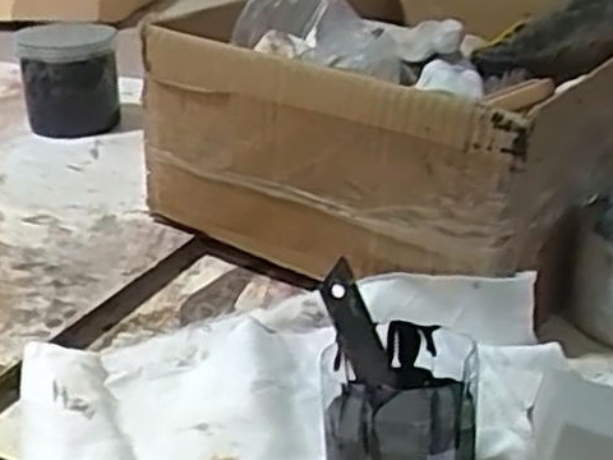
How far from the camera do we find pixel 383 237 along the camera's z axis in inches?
18.24

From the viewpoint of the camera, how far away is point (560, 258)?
0.465 metres

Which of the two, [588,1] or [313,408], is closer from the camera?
[313,408]

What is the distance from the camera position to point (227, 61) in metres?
0.483

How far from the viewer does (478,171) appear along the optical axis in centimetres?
41.9

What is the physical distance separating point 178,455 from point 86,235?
0.738ft

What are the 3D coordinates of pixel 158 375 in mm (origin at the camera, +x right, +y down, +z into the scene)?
(-72, 70, 427)

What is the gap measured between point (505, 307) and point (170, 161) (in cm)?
22.1

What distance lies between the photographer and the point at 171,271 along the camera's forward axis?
532mm

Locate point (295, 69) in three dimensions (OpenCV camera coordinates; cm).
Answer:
(-0.6, -8.3, 45.5)

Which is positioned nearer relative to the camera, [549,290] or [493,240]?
[493,240]

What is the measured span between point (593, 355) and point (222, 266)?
22.3cm

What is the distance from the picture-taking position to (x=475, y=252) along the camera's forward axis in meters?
0.434

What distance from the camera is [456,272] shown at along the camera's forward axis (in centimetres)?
44.5

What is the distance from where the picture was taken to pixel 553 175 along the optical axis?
1.428 ft

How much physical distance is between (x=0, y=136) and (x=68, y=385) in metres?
0.407

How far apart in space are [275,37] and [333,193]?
0.431 ft

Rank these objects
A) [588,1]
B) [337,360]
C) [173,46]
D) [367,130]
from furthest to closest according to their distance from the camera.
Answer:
[588,1] → [173,46] → [367,130] → [337,360]

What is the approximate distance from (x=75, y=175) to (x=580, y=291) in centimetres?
37.6

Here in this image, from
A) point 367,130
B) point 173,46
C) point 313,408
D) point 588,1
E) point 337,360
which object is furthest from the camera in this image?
point 588,1

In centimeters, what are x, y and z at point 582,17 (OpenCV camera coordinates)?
(18.5, -14.2, 59.5)

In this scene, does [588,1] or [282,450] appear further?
[588,1]

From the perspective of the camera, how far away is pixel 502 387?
38.5 cm
